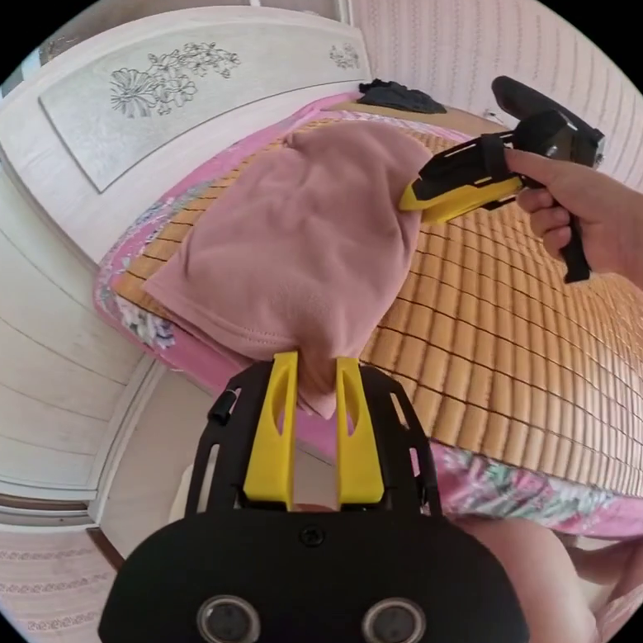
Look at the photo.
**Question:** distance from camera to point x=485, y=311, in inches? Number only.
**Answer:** 9.8

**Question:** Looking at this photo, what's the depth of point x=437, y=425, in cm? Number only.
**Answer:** 19.6

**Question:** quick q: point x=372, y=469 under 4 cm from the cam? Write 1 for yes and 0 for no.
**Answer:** 0

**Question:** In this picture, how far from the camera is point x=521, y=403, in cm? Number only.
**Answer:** 18.8

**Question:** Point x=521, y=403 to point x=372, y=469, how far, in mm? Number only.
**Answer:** 244

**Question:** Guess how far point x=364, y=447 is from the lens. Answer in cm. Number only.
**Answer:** 6.9

